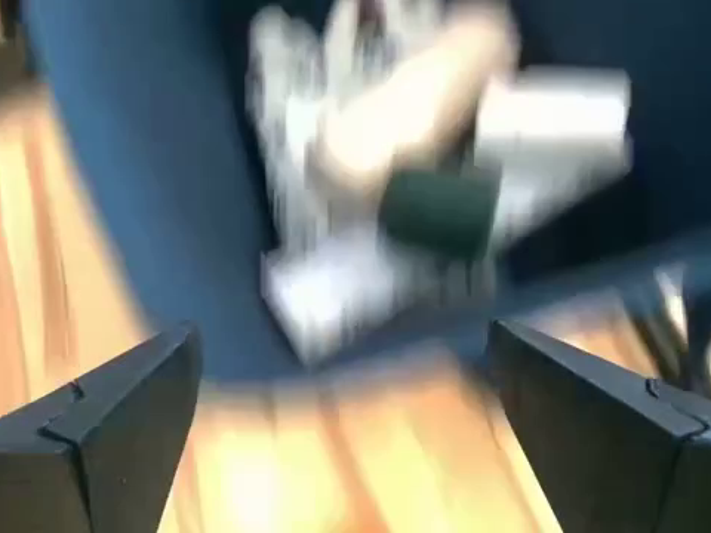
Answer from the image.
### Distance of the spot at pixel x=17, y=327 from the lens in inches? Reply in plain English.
Measured from the camera, the spot at pixel x=17, y=327 is 14.7in away.

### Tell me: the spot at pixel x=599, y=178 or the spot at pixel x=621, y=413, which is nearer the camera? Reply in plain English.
Checking the spot at pixel x=599, y=178 against the spot at pixel x=621, y=413, the one with less depth is the spot at pixel x=621, y=413.

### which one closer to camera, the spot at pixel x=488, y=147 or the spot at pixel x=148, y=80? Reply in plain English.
Comparing how far the spot at pixel x=488, y=147 and the spot at pixel x=148, y=80 are from the camera, the nearer is the spot at pixel x=148, y=80.

